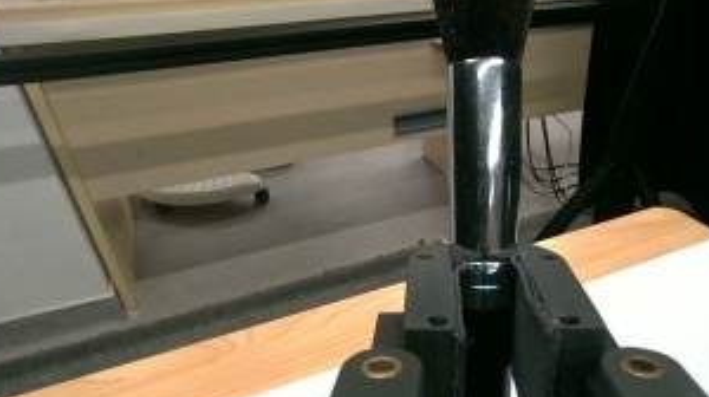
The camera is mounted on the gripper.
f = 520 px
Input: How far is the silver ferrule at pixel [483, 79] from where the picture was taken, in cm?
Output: 8.3
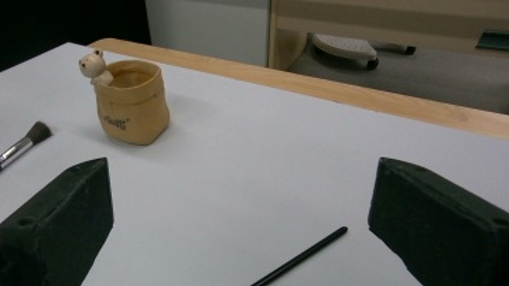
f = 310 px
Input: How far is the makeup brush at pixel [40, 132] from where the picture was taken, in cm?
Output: 38.0
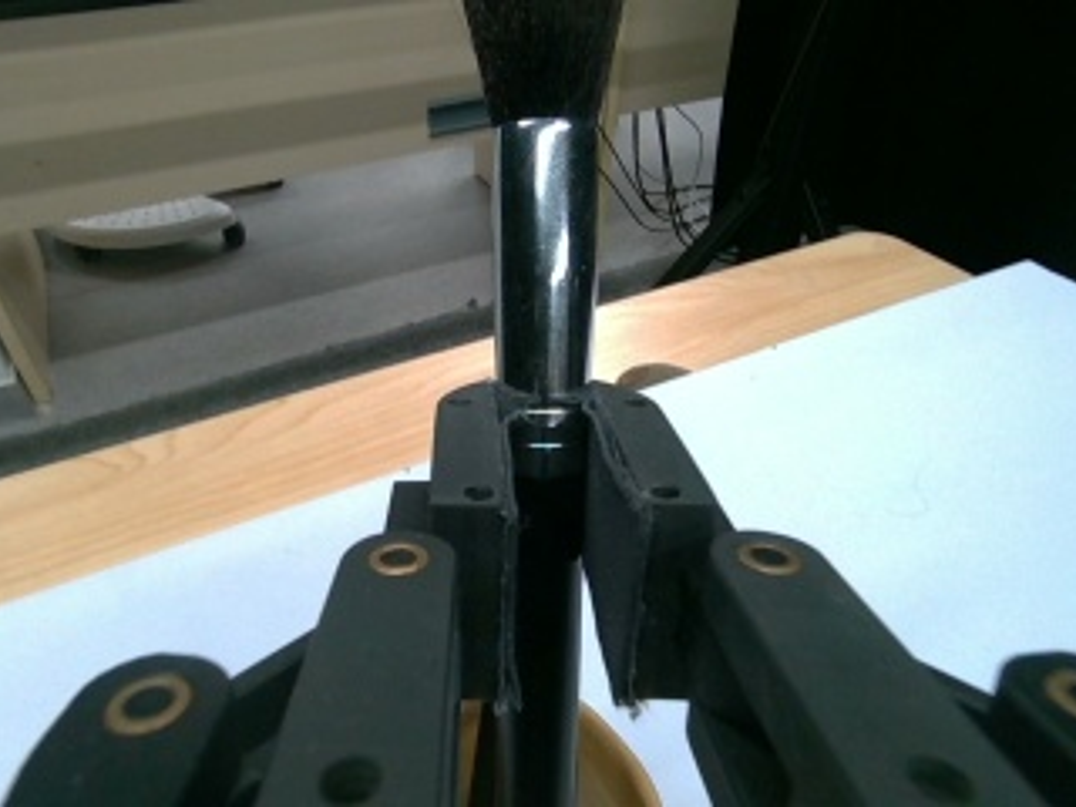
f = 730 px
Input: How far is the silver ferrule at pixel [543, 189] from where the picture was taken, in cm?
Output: 8.2
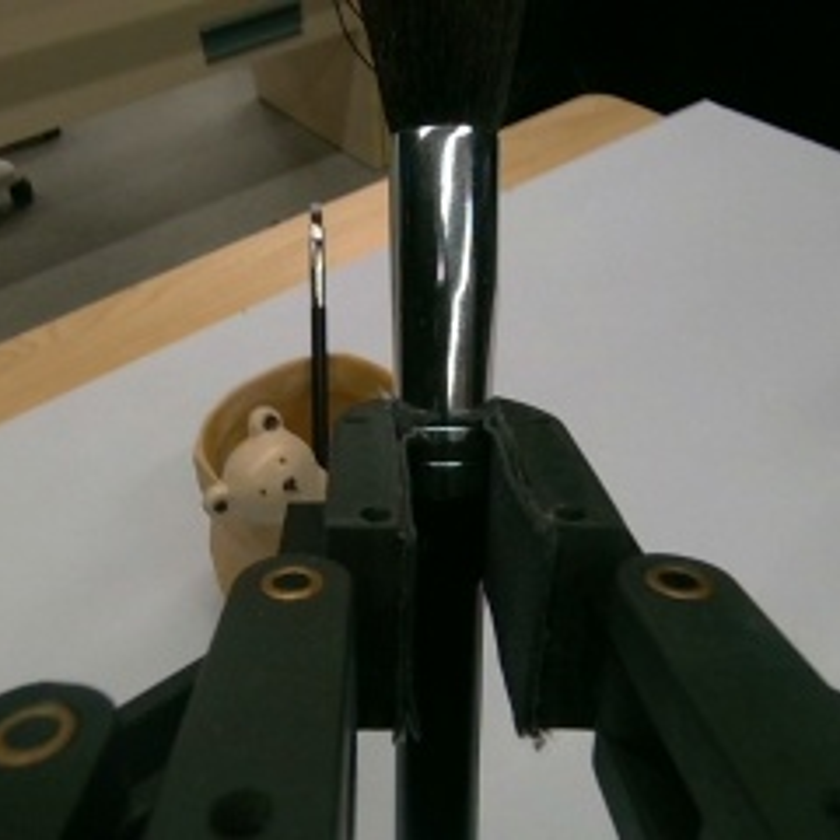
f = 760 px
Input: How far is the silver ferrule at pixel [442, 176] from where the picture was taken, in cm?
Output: 8.3
